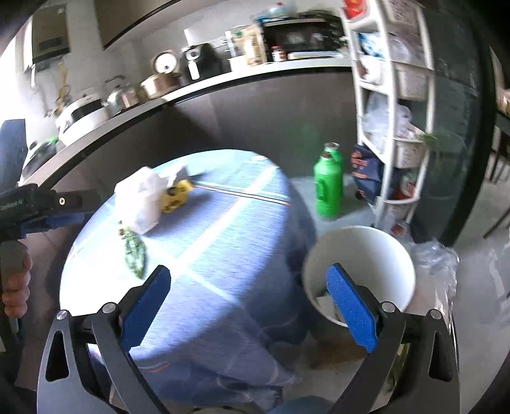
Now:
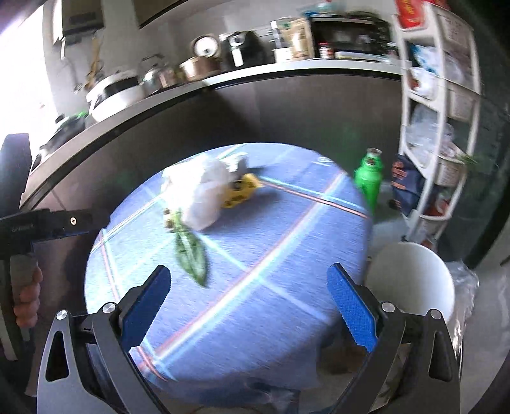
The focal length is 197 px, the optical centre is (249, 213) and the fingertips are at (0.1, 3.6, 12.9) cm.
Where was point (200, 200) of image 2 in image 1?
[140, 208]
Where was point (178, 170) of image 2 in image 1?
[124, 184]
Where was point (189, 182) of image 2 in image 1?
[131, 193]
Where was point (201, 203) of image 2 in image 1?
[141, 210]
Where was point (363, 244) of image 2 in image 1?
[279, 229]
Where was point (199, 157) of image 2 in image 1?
[141, 170]
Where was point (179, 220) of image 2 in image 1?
[128, 228]
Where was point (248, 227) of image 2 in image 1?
[180, 226]
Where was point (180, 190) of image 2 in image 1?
[126, 201]
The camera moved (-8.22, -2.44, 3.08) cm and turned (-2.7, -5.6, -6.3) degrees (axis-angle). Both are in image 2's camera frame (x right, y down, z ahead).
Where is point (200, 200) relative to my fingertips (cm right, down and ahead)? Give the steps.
Same point in image 1: (140, 208)
Lens distortion: too large to triangulate
Depth: about 27.7 cm
Right of the camera: about -7.1 cm
Down from the camera: about -1.9 cm
From the fingertips = (right, down, depth) - fingertips = (-7.1, -1.9, 27.7) - (0.1, 3.6, 12.9) = (-7.2, -5.5, 14.8) cm
Would the fingertips close on that exact spot? no
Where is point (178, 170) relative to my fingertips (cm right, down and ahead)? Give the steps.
Same point in image 1: (124, 184)
Lens distortion: too large to triangulate
Depth: about 31.7 cm
Right of the camera: about -12.3 cm
Down from the camera: about -7.5 cm
From the fingertips = (right, down, depth) - fingertips = (-12.3, -7.5, 31.7) - (0.1, 3.6, 12.9) = (-12.4, -11.1, 18.8) cm
Would the fingertips close on that exact spot? no
